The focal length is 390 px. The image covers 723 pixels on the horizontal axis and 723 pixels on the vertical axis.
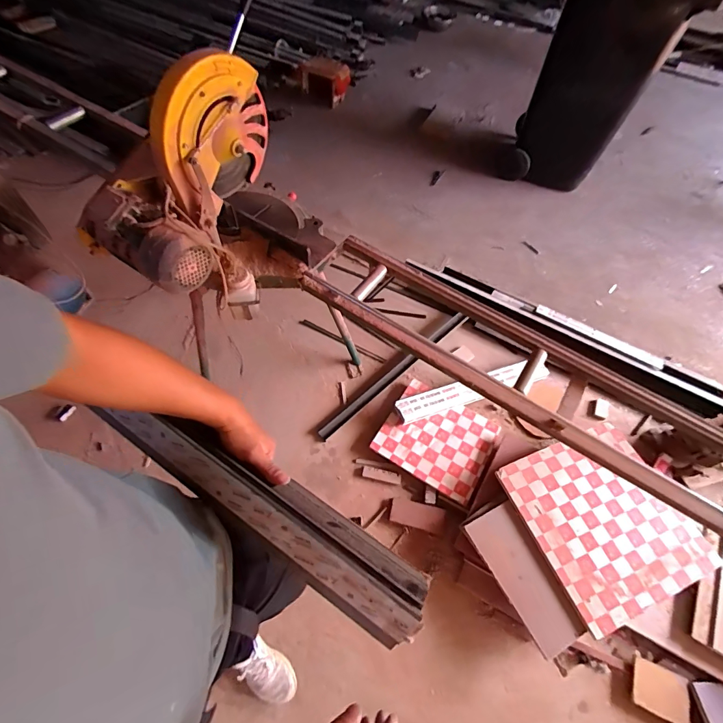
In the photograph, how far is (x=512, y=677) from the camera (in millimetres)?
1248

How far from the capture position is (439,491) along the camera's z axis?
1480 millimetres

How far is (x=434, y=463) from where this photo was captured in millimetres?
1530

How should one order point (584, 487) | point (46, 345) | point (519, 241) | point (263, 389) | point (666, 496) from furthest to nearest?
1. point (519, 241)
2. point (263, 389)
3. point (584, 487)
4. point (666, 496)
5. point (46, 345)

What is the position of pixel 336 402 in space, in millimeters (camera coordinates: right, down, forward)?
(-110, 181, 1707)

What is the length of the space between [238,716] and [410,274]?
1.442 m

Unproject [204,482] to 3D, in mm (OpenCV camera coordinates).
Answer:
(-226, 173, 560)

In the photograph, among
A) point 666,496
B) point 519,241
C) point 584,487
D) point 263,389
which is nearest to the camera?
point 666,496

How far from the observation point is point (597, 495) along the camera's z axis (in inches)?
54.76

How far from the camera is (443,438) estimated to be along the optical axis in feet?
5.213

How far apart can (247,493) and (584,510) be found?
1302mm

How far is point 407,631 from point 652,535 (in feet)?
4.291

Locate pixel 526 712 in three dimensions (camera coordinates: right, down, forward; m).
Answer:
(0.508, 1.082, 1.202)

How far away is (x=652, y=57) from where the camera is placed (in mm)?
1999

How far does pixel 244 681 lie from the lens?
1.156 m

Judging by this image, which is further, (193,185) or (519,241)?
(519,241)

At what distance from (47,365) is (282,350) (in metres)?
1.554

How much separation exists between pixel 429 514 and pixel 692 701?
3.094ft

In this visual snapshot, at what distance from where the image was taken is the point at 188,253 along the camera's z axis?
861mm

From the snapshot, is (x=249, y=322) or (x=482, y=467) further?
(x=249, y=322)

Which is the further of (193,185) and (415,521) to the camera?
(415,521)

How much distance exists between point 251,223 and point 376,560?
1017 mm

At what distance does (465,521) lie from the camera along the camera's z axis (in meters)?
1.362
